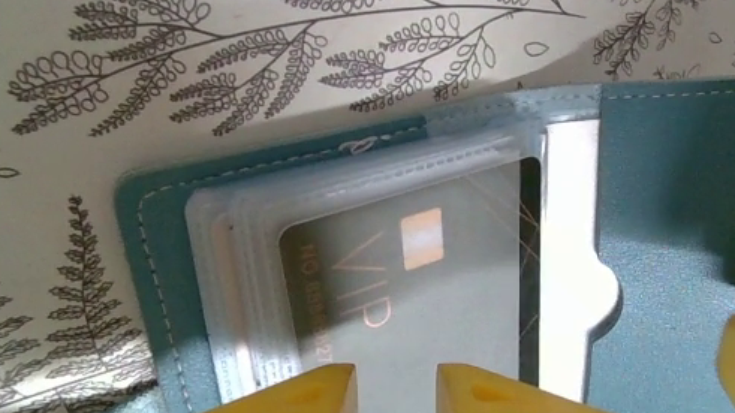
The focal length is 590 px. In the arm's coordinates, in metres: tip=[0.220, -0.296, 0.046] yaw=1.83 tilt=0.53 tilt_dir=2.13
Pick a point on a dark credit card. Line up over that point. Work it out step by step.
Dark credit card: at (397, 280)
Going straight down, the gripper lands at: (351, 337)
Error right in the image ≈ 0.010 m
Error up in the image ≈ 0.009 m
Image right, in the arm's axes = (cos(yaw), sin(yaw)) = (cos(1.83), sin(1.83)) = (-0.256, 0.967)
Image up, in the arm's axes = (-sin(yaw), cos(yaw)) = (-0.967, -0.256)
Move = error right × image right + error up × image up = 0.010 × (-0.256, 0.967) + 0.009 × (-0.967, -0.256) = (-0.011, 0.007) m
Goal = tip + move = (0.220, -0.296) + (-0.011, 0.007) = (0.209, -0.289) m
Distance to move = √((-0.011)² + 0.007²) = 0.013 m
Already lined up (within 0.02 m)? 0.013 < 0.02, so yes
